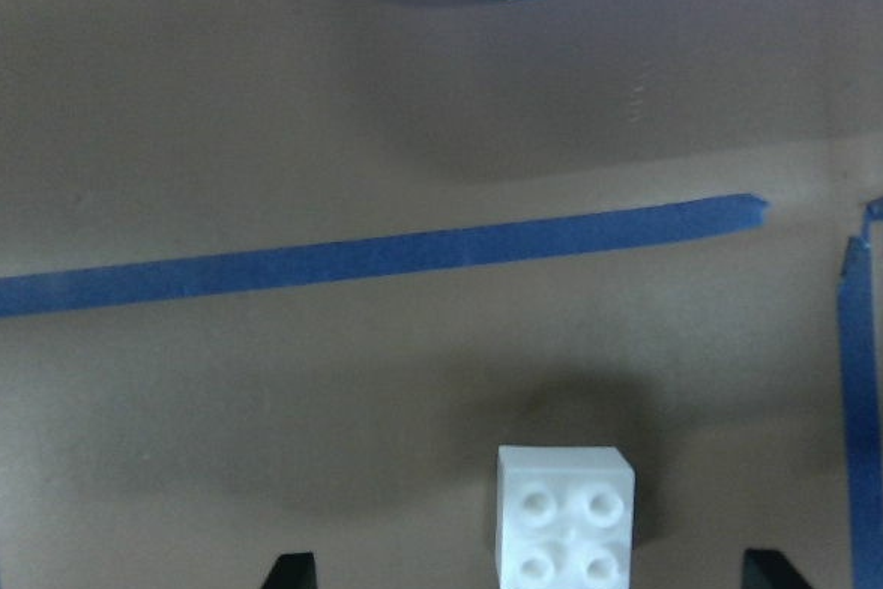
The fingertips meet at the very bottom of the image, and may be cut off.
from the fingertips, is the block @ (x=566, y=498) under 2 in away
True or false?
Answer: true
